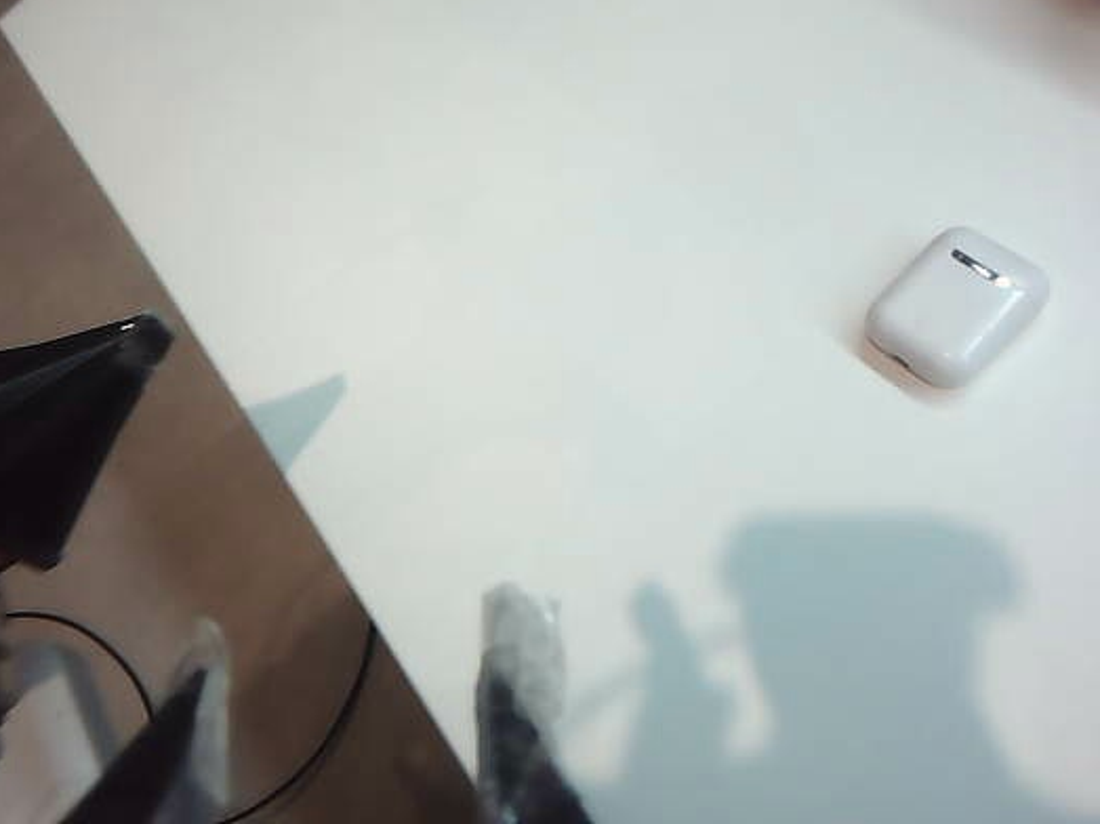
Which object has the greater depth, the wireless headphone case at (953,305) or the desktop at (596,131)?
The desktop.
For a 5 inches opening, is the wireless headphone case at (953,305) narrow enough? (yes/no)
Yes.
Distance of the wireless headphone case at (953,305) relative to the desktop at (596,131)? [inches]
7.2 inches.
